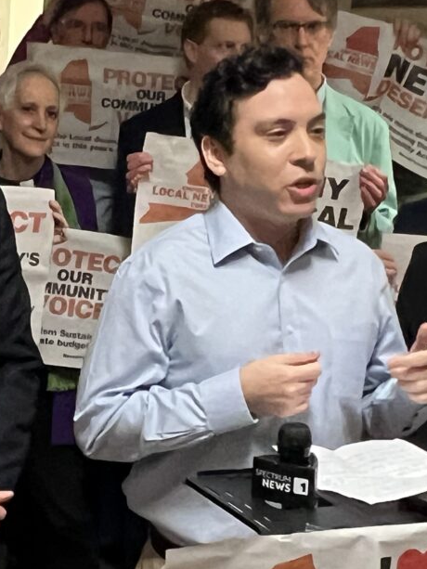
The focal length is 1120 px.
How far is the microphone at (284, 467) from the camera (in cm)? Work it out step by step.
Edges: (287, 421), (287, 509)
Actual span across the view ≈ 13.2 cm
Span in pixels = 509 - 421 = 88 px
Distance = focal length × actual span / span in pixels = 1120 × 13.2 / 88 = 168.0 cm
